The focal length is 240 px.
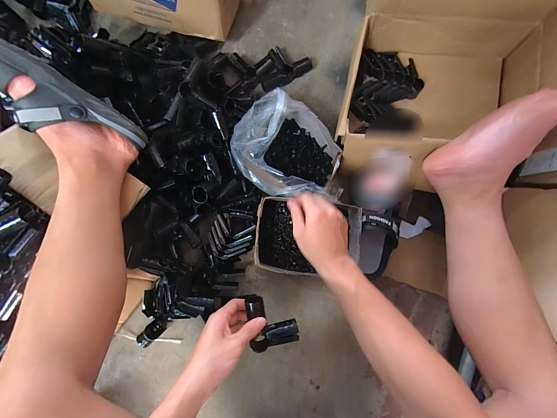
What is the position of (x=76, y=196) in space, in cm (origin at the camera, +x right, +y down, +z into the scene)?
(-30.8, -1.9, 36.9)

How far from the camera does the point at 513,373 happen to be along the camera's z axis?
340 mm

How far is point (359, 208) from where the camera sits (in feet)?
1.611

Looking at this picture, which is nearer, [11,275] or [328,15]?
[11,275]

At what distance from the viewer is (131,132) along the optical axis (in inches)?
15.75

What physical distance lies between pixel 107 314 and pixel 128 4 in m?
0.618

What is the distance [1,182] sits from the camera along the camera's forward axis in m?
0.373

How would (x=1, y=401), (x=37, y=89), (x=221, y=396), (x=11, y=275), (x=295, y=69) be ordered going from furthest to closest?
1. (x=295, y=69)
2. (x=221, y=396)
3. (x=11, y=275)
4. (x=37, y=89)
5. (x=1, y=401)

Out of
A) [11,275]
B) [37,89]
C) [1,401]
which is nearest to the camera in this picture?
[1,401]

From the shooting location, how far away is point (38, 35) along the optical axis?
0.420 m

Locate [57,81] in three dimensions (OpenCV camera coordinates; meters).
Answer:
(-0.313, -0.181, 0.344)

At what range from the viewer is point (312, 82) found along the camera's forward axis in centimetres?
61.7

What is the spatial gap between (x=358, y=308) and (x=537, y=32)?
0.622 metres

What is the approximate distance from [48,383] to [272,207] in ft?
1.344

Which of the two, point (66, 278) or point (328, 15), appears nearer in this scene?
point (66, 278)

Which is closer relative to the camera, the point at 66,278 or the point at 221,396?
the point at 66,278

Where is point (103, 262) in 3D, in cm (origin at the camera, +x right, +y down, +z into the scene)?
(-26.6, 8.2, 36.8)

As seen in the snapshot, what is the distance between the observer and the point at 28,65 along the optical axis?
1.055 feet

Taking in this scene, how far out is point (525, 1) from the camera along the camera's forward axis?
0.462m

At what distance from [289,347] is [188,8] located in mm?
762

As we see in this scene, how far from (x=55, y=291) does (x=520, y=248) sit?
763 mm

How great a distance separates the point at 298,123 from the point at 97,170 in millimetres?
405

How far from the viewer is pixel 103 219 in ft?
1.266
